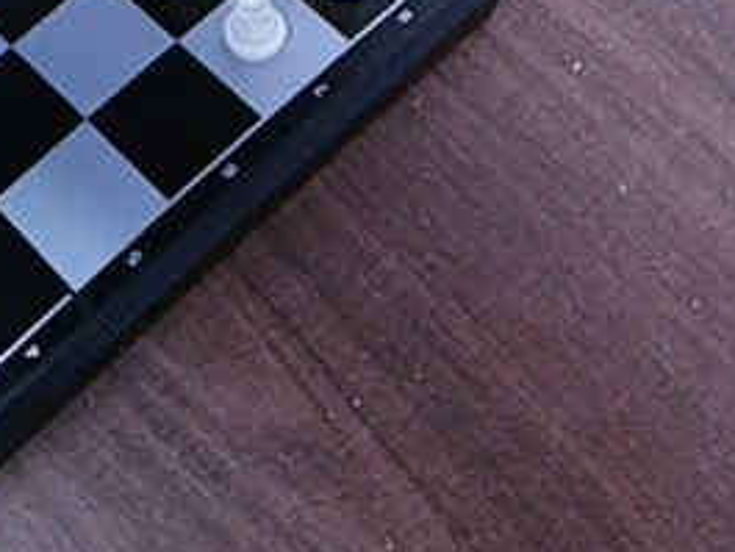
Q: What distance is pixel <209, 367> from the camera at? Tell me briefly.
A: About 9.1 inches.
Q: From where this photo was taken, how far away is pixel <661, 317>? Tell me briefly.
A: Close to 9.6 inches.
Q: What's the camera's distance to pixel <389, 531>? Tell me briefly.
A: About 8.8 inches from the camera.
Q: Pixel <54, 384> is how far from the camera? Tell me briefly.
A: Depth: 8.3 inches.
